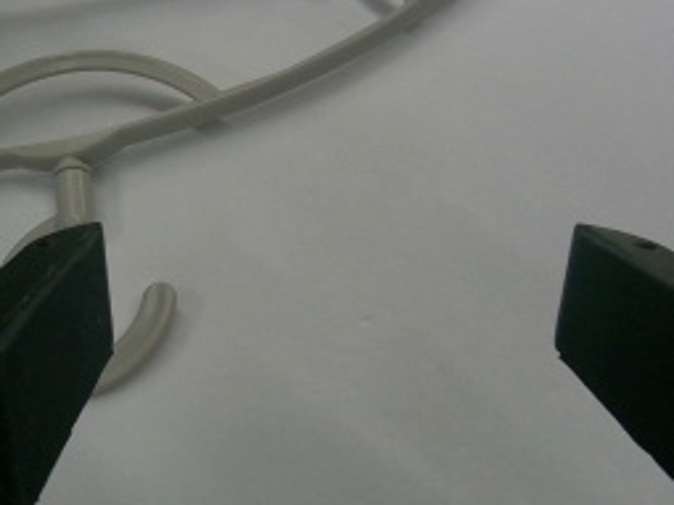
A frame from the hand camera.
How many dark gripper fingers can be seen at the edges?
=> There are two dark gripper fingers.
How much more remote from the camera is the point at 128,337 than the surface at 643,429?
=> 90 mm.
Quick check: how far is the surface at 458,424 from the point at 128,337?
=> 105 mm.
So how far away from us is the surface at 458,424 in this picture?
=> 179 mm.
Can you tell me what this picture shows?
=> A greyish plastic object with curved arms and a hooked end lies on a plain pale surface, with two dark gripper fingers at the sides.
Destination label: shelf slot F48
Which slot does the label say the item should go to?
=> Shelf slot F48
Find the distance between the surface at 522,466 and the camera.
=> 175 mm.
